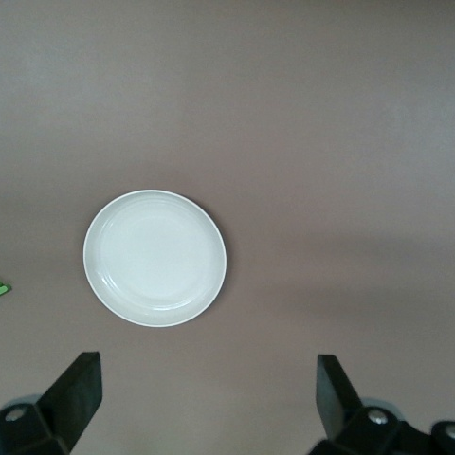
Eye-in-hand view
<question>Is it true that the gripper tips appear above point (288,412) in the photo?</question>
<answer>yes</answer>
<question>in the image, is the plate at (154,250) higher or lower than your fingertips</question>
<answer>higher</answer>
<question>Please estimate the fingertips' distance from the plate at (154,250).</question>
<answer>14.9 in</answer>
